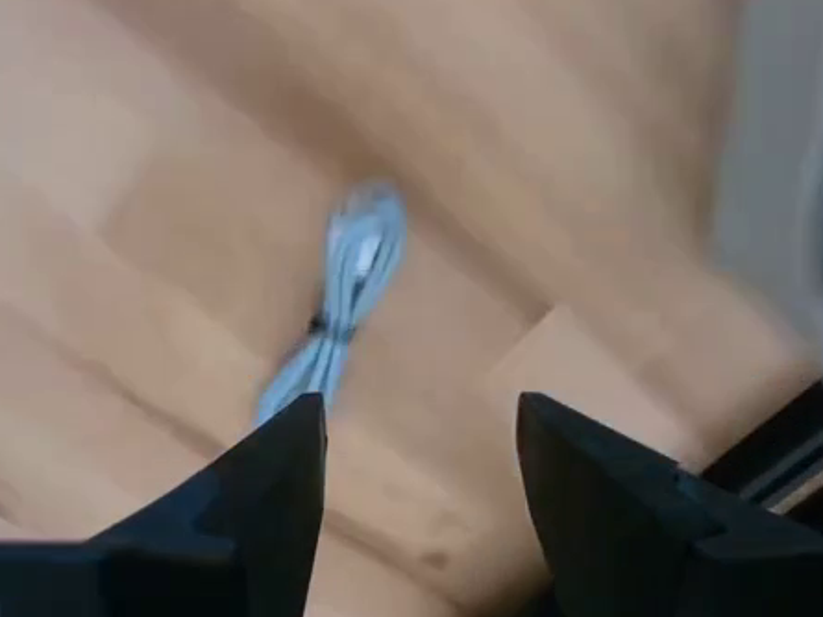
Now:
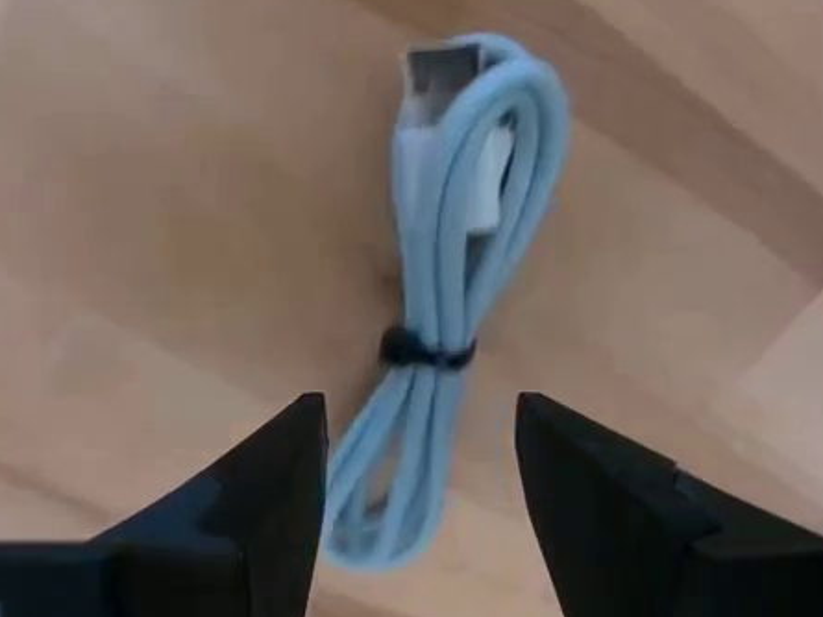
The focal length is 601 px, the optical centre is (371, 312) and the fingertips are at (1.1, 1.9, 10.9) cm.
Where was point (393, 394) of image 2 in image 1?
[310, 351]
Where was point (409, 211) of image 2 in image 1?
[329, 262]
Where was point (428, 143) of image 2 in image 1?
[340, 237]
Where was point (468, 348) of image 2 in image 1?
[352, 329]
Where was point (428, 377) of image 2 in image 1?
[329, 344]
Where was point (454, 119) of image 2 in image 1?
[355, 227]
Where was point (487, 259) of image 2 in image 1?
[371, 286]
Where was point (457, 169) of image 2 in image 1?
[352, 248]
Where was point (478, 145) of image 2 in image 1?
[363, 239]
